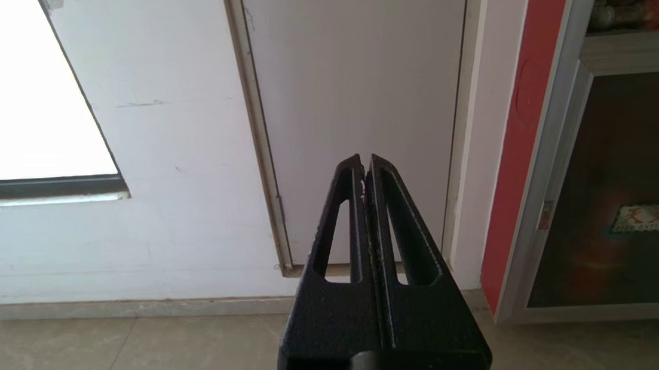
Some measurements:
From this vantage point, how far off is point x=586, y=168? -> Roughly 84.0 centimeters.
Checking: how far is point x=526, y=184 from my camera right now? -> Approximately 87.8 centimeters.
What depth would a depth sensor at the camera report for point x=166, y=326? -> 143.1 centimeters or so.
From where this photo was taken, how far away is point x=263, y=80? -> Close to 98.5 centimeters.
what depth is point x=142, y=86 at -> Somewhere near 97.2 centimeters.
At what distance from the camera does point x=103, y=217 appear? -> I'd estimate 123.8 centimeters.
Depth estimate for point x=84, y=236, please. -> Roughly 129.4 centimeters from the viewpoint.
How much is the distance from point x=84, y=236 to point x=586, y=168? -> Roughly 146.1 centimeters.
